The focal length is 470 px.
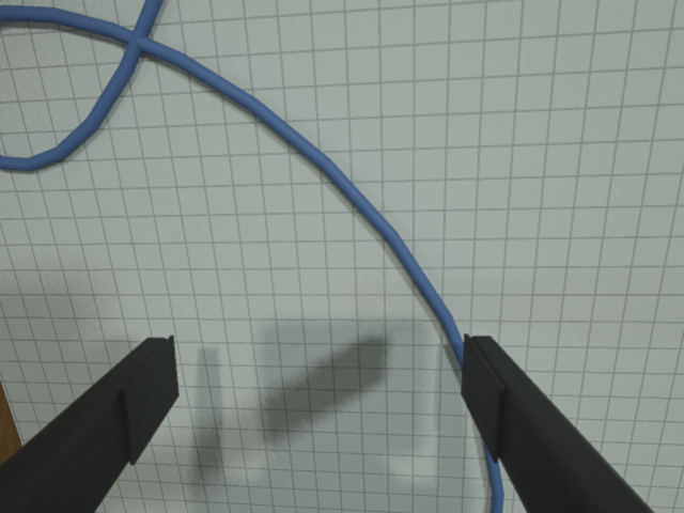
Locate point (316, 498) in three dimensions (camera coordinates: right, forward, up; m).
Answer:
(-0.010, 0.180, -0.092)

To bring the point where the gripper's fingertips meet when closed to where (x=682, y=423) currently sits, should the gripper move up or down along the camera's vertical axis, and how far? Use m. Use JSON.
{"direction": "down", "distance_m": 0.027}

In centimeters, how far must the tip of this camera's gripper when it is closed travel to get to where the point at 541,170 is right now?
8.1

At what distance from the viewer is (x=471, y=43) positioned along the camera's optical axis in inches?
4.81

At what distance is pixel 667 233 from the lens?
133mm

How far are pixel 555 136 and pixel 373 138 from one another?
49 millimetres

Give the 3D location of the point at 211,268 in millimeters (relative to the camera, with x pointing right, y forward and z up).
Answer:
(-42, 152, -4)

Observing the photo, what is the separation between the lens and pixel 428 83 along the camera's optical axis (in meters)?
0.127

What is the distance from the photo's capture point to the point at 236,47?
129mm

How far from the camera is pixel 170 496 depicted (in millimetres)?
188

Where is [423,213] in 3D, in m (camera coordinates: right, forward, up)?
(0.024, 0.138, 0.013)

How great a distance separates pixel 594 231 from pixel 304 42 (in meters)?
0.097

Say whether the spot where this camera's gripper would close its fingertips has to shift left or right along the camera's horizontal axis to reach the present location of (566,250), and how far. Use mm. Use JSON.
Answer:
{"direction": "right", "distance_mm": 71}

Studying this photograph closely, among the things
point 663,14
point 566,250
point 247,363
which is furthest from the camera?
point 247,363

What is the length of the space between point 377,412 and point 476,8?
0.417 feet

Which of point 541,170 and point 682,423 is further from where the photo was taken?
point 682,423

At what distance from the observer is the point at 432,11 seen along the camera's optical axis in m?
0.121

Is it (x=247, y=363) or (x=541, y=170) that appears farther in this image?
(x=247, y=363)

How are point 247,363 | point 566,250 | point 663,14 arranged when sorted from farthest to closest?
point 247,363 > point 566,250 > point 663,14

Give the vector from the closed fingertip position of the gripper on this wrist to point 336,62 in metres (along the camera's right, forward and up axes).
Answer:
(0.004, 0.009, 0.080)

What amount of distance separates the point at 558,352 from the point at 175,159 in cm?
13.3

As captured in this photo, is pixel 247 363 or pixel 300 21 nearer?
pixel 300 21

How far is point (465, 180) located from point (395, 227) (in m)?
0.024

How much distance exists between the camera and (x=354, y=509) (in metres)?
0.179

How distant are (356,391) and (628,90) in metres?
0.120

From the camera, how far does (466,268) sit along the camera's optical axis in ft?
0.468

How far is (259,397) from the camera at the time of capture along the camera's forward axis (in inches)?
6.56
